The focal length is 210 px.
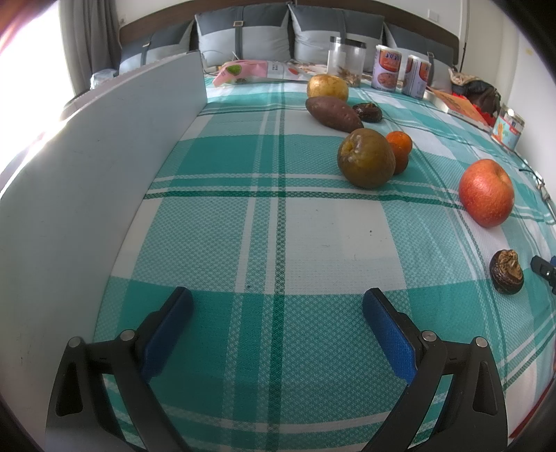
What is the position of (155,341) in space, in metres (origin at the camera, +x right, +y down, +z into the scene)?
(-0.047, 0.043, 0.065)

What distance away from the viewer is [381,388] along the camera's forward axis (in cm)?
7.7

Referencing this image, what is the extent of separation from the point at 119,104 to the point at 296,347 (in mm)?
208

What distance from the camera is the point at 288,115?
25.3 cm

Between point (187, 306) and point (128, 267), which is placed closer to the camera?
point (187, 306)

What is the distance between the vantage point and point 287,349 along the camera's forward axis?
0.312 feet

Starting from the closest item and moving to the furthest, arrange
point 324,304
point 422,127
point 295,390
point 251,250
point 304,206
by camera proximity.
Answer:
point 295,390 < point 324,304 < point 251,250 < point 304,206 < point 422,127

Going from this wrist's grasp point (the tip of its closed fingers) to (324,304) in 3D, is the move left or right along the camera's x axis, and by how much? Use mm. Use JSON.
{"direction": "right", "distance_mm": 26}

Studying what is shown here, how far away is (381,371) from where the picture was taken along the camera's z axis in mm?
83

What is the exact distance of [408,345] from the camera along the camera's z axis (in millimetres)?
61

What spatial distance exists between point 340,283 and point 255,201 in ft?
0.275

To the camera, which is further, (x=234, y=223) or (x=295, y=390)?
(x=234, y=223)

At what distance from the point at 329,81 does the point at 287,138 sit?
0.131m

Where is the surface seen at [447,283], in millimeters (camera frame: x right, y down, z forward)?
(118, 37, 109)

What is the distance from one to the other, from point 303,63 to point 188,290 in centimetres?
128.3

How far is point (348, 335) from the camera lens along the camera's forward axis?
9.8 cm

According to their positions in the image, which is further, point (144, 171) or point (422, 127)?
point (422, 127)

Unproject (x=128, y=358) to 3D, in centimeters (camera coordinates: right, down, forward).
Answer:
(-5.0, 4.4, 5.0)

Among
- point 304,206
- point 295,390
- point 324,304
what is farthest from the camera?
point 304,206

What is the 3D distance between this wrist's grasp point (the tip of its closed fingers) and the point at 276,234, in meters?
0.033

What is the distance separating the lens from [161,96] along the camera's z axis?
0.168 meters

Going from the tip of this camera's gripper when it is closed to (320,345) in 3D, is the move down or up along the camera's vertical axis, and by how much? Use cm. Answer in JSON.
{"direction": "down", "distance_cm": 2.3}

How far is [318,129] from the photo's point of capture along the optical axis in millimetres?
228

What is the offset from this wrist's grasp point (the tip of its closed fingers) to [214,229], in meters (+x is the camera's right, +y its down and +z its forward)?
(-0.042, -0.035, 0.011)

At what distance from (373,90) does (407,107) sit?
3.91 inches

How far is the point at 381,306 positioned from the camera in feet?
0.291

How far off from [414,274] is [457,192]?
0.137 m
